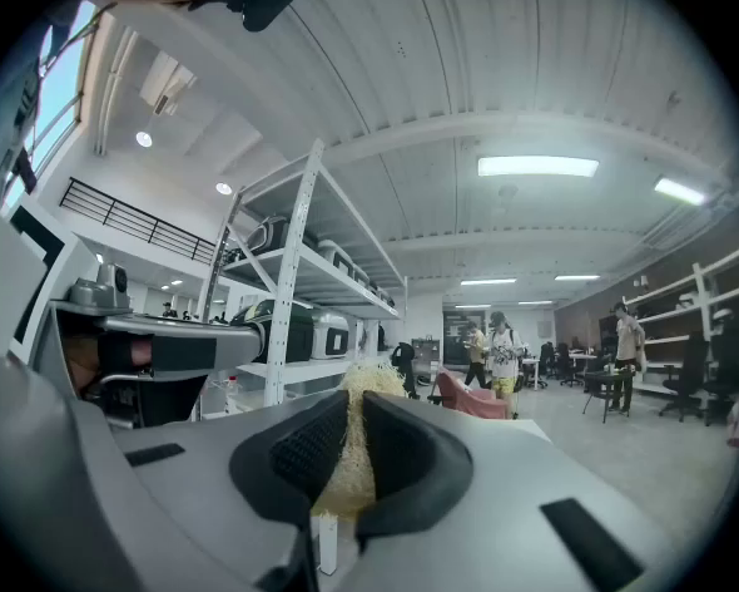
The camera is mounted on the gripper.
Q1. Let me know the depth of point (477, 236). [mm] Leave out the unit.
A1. 2742

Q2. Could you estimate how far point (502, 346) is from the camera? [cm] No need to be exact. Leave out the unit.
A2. 222

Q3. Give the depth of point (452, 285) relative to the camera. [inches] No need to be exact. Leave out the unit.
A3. 205

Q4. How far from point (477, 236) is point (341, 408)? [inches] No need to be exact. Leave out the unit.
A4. 131

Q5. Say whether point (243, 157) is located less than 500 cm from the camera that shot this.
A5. Yes.

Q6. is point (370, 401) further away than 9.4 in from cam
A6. No.

